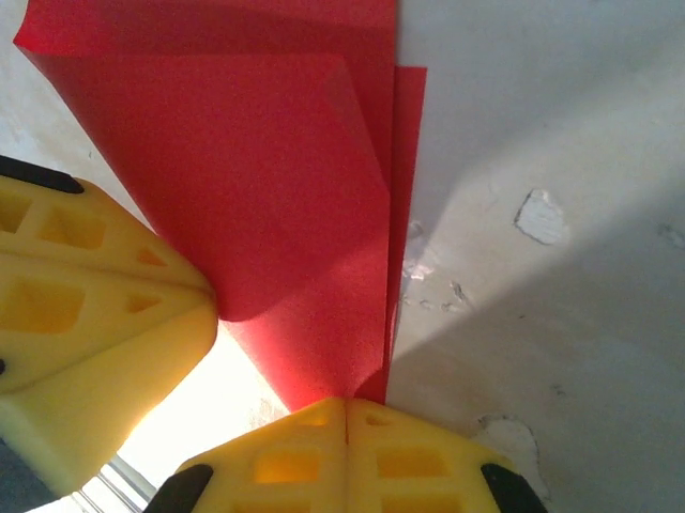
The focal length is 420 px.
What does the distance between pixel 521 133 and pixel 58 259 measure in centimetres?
7.7

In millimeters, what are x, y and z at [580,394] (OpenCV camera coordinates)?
(37, 21, 66)

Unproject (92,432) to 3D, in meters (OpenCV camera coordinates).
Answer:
(-0.041, 0.028, 0.069)

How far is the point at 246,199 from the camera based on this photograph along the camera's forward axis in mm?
82

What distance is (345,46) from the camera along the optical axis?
6.7cm

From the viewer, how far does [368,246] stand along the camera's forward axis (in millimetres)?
76

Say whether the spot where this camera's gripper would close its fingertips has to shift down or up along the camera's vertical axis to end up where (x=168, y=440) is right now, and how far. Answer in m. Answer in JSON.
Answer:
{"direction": "down", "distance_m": 0.027}

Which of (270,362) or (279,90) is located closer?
(279,90)

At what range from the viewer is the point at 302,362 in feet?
0.301

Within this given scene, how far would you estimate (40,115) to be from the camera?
0.421 feet

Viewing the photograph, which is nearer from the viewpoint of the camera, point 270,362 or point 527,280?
point 527,280

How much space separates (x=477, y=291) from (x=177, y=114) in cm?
6.5

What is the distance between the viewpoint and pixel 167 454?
148 mm

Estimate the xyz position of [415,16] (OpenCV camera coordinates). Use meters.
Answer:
(0.011, -0.037, 0.063)

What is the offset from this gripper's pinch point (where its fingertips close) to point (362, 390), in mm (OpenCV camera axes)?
(3, -8, -6)

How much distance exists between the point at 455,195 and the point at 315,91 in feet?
0.095

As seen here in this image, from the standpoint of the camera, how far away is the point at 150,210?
0.095 meters

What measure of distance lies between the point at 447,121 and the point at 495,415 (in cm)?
5.1

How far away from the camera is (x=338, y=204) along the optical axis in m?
0.075

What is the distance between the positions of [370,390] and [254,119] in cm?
5.8

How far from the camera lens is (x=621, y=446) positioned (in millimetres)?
65

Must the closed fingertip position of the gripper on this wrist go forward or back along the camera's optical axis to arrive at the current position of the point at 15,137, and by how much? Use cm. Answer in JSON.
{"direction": "forward", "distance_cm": 4.7}

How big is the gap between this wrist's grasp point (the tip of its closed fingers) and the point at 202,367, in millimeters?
49
